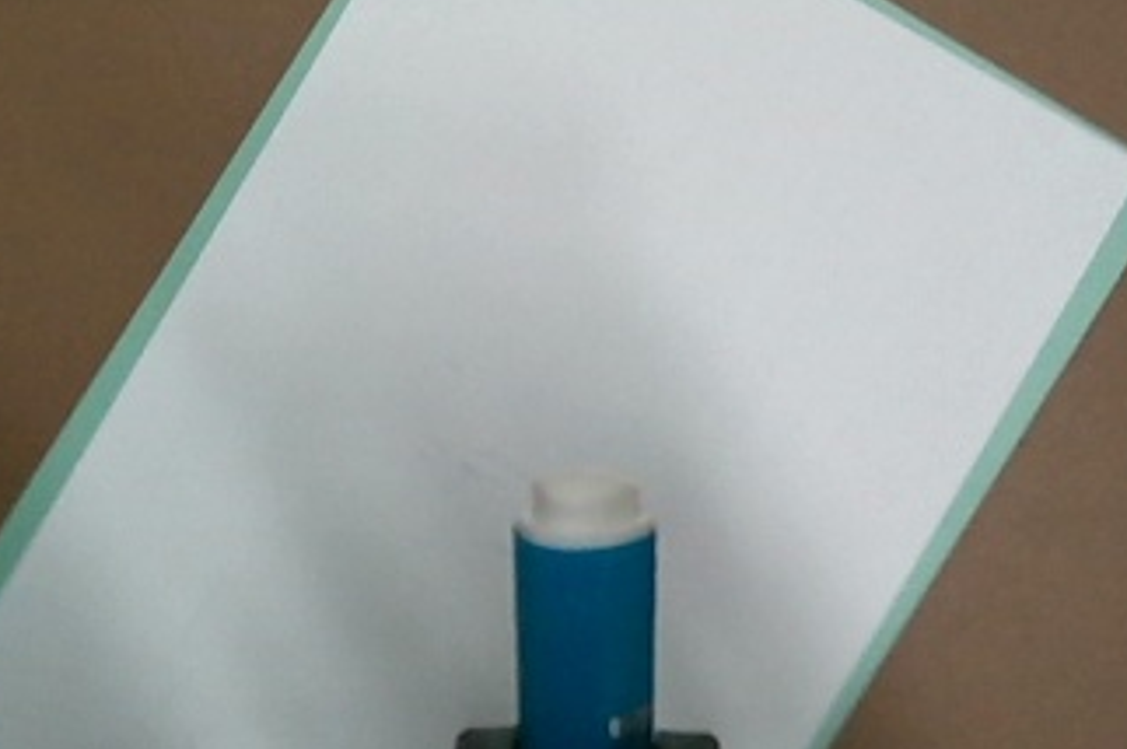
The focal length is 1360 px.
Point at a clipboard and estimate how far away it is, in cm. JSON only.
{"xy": [603, 285], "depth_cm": 36.7}
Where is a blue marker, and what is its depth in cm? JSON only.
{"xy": [596, 708], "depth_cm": 14.4}
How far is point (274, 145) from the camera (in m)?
0.373
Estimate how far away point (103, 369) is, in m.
0.372
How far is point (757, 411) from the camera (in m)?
0.365
